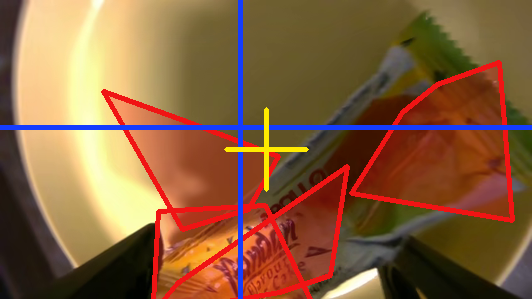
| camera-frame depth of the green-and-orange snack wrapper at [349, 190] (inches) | 4 |
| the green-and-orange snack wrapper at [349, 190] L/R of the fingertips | right |
